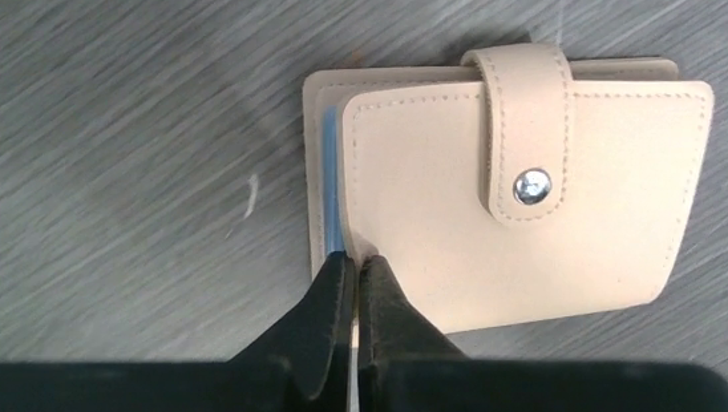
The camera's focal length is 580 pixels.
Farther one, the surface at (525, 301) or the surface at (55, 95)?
The surface at (525, 301)
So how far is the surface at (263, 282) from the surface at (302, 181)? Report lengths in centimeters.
3.4 cm
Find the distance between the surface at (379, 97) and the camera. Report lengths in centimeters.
12.6 cm
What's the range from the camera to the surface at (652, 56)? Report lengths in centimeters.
15.6 cm
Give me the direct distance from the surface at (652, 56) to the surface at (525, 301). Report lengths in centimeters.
7.6 cm
